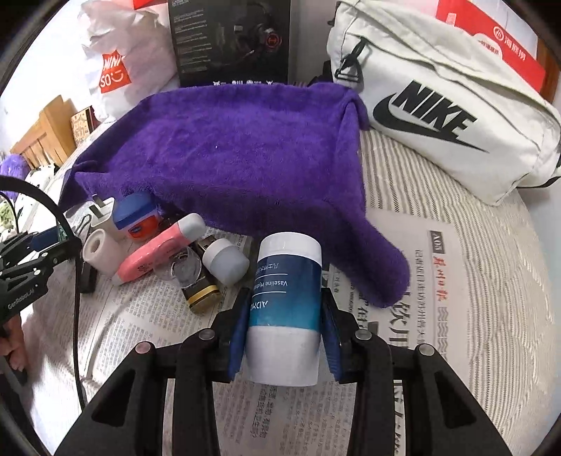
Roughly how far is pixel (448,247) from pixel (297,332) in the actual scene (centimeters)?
Around 14 centimeters, point to point.
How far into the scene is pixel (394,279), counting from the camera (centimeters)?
Close to 11 centimeters.
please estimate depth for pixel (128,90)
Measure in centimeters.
24 centimeters.
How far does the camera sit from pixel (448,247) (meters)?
Estimated at 0.14 meters.
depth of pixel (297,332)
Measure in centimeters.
Somewhere near 8 centimeters.
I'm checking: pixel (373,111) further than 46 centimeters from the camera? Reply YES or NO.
NO
